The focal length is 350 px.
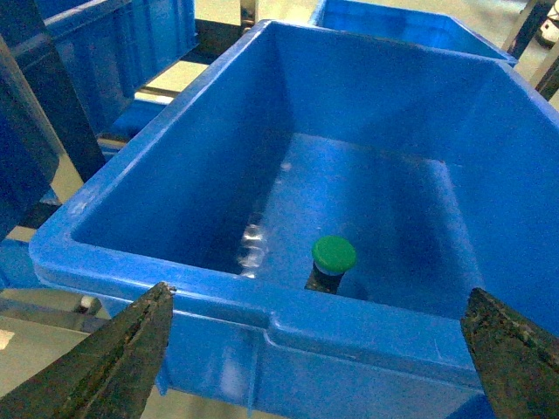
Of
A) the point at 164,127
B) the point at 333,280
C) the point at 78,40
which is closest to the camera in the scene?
the point at 164,127

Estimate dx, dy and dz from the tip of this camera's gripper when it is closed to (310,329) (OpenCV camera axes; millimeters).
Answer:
(1, 22, 37)

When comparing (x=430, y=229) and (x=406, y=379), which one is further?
(x=430, y=229)

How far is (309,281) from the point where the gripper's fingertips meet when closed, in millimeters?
223

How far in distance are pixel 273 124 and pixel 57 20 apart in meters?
0.326

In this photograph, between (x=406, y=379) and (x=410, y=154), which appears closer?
(x=406, y=379)

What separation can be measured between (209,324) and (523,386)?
13.1 cm

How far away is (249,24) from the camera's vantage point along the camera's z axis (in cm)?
87.8

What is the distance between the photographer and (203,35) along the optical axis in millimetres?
924

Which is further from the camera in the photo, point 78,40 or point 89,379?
point 78,40

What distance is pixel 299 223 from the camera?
0.449m

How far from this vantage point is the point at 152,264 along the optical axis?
154 millimetres

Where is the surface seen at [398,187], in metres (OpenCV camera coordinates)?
(0.171, -0.044, 0.530)

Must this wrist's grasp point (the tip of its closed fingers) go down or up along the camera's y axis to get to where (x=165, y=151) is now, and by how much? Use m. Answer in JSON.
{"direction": "up", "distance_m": 0.069}

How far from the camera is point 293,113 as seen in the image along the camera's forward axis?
23.30 inches

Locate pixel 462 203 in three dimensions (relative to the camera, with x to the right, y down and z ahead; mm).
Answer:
(252, -18, 497)

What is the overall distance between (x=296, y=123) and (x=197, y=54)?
1.693ft

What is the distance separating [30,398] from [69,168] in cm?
28.8

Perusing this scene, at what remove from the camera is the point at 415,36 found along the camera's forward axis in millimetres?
876

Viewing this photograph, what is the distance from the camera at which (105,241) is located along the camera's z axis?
191mm

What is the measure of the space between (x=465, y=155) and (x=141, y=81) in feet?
1.918

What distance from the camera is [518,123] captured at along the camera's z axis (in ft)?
1.312

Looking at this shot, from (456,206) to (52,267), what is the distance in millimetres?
500

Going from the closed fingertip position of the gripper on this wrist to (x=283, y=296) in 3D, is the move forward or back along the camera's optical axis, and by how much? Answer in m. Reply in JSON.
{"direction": "forward", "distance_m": 0.046}

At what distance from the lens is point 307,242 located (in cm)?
42.5

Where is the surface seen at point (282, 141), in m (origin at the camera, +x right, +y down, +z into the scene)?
(-0.006, -0.124, 0.584)

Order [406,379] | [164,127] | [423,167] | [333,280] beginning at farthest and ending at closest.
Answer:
[423,167] → [333,280] → [164,127] → [406,379]
